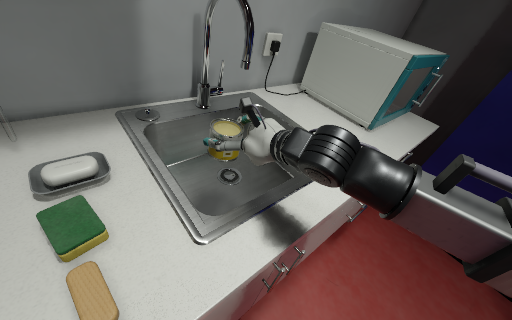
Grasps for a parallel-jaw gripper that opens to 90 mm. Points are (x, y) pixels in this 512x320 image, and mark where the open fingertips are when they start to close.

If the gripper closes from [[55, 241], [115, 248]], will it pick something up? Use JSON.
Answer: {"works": false, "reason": "finger_hits_object"}

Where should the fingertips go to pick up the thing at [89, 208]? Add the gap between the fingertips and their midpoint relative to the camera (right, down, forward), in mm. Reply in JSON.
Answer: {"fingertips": [[42, 246], [104, 214]], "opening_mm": 87, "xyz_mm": [-302, 115, 365]}

